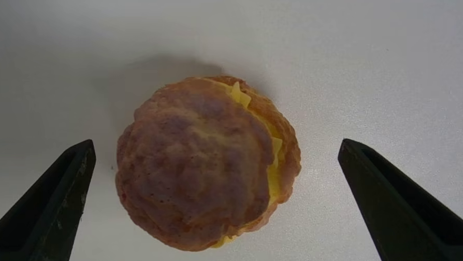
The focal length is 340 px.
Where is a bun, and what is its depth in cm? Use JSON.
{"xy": [207, 162], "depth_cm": 11.3}
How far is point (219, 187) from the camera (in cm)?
11.6
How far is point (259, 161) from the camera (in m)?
0.121
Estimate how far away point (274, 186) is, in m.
0.133
